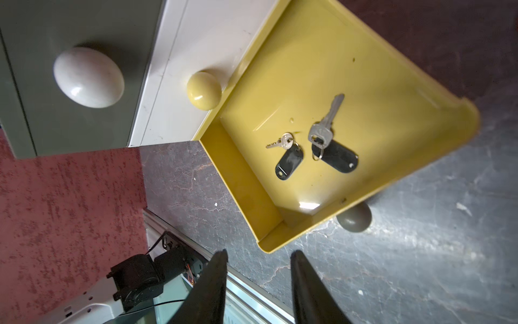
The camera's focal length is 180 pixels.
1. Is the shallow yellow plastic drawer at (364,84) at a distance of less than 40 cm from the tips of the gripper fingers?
Yes
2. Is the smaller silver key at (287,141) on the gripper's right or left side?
Right
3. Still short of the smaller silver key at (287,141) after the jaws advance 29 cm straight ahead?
No
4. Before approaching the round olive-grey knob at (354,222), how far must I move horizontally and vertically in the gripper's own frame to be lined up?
8.3 cm to the right, then 2.6 cm down
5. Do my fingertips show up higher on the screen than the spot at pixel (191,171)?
No
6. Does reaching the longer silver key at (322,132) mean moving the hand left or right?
Right
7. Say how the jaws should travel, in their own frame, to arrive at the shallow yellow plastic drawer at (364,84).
9.8 cm to the right, then 7.0 cm up, then 11.4 cm forward
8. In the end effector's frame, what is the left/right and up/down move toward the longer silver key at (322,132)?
7.0 cm to the right, then 2.5 cm up
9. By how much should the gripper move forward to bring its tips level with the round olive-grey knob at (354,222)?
Around 5.4 cm
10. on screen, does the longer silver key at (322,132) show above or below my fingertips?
Above
